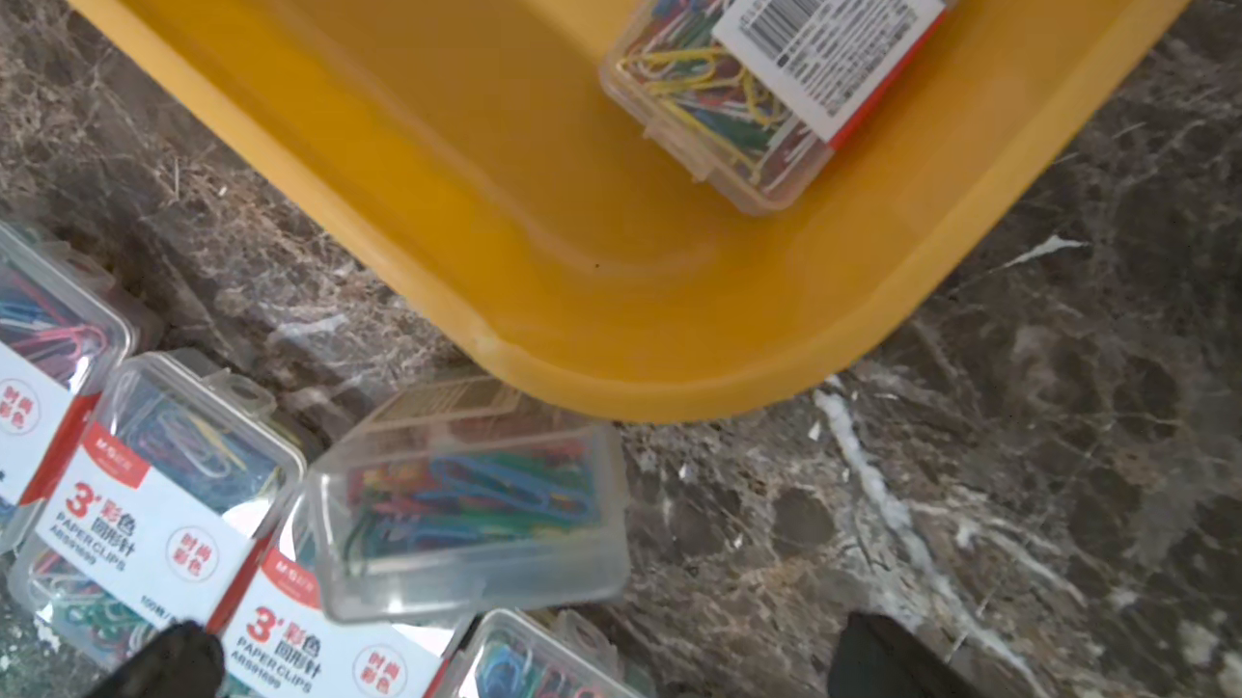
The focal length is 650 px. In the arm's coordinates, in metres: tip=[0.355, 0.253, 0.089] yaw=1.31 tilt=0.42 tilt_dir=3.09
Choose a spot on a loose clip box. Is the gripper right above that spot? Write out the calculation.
Loose clip box: at (472, 499)
Going straight down, the gripper lands at: (537, 614)
Error right in the picture: about -0.011 m
Error up in the picture: about 0.016 m
Picture right, in the arm's axes = (cos(yaw), sin(yaw)) = (cos(1.31), sin(1.31)) = (0.258, 0.966)
Picture up, in the arm's axes = (-sin(yaw), cos(yaw)) = (-0.966, 0.258)
Move = error right * picture right + error up * picture up = -0.011 * (0.258, 0.966) + 0.016 * (-0.966, 0.258) = (-0.018, -0.006) m
Target = tip + move = (0.355, 0.253) + (-0.018, -0.006) = (0.337, 0.247) m
Length of the move = sqrt((-0.018)^2 + (-0.006)^2) = 0.019 m
Lined up (within 0.02 m)? 0.019 < 0.02, so yes
